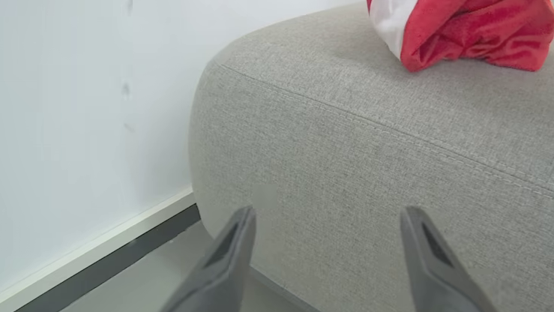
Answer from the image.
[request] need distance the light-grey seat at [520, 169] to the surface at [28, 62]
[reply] I'd say 44.7 centimeters.
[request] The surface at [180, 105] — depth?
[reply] Approximately 54.6 centimeters.
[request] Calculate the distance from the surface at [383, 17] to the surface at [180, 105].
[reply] I'd say 33.4 centimeters.
